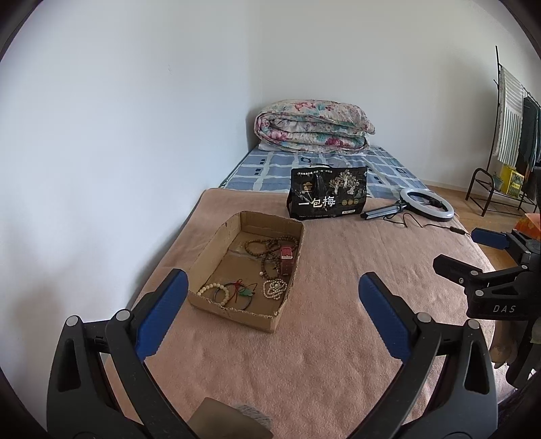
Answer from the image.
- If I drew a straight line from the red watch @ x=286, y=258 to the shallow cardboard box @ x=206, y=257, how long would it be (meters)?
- ~0.157 m.
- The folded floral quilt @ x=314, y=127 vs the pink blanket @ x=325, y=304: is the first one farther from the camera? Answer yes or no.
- Yes.
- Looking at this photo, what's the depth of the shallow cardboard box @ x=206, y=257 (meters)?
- ~0.394 m.
